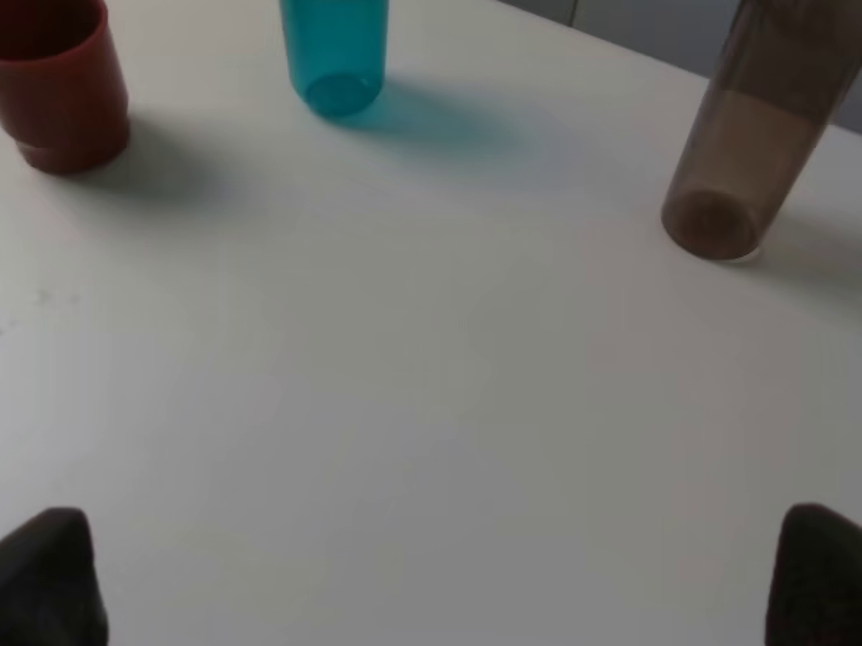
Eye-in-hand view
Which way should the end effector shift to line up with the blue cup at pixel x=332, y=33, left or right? Left for the blue cup at pixel x=332, y=33.
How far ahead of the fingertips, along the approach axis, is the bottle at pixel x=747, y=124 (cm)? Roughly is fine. I'd say 33 centimetres.
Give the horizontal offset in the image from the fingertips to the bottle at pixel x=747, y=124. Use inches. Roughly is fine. Looks like 7 inches to the right.
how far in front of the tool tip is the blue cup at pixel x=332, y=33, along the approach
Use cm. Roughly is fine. 45 centimetres along the approach axis.
